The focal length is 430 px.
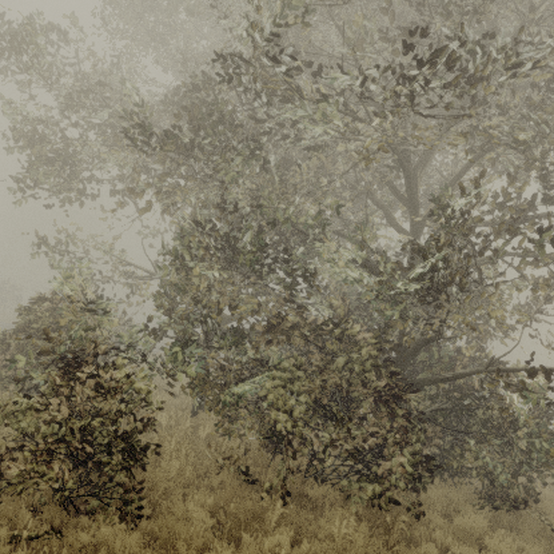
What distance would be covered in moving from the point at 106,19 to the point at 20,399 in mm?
10541

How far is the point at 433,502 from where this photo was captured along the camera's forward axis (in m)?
8.70

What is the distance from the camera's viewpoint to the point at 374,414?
25.7 feet

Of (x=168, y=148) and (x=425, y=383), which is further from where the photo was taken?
(x=425, y=383)

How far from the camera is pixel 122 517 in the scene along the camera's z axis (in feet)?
16.6

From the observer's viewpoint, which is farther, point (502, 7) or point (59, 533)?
point (502, 7)

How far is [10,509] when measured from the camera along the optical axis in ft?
15.1

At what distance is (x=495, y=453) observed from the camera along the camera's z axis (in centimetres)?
928

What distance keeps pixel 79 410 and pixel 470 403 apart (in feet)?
23.1

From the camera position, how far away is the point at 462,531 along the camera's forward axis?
7644mm

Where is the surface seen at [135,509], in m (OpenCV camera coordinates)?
(-1.74, 2.84, 5.09)

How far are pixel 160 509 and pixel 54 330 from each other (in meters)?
5.24

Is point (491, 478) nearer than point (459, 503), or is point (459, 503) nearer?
point (459, 503)

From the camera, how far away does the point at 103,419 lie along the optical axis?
5341 mm

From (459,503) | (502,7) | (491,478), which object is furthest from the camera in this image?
(491,478)

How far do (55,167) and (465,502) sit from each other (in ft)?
40.0

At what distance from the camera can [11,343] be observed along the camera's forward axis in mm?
9172

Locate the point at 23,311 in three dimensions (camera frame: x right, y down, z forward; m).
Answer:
(-5.84, 0.80, 9.35)

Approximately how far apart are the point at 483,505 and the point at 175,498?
621 centimetres

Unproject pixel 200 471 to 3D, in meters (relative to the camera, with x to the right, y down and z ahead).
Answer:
(-1.48, 3.71, 8.04)

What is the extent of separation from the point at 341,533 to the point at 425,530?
256 centimetres

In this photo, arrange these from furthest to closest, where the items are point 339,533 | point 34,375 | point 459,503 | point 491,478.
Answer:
1. point 491,478
2. point 459,503
3. point 34,375
4. point 339,533
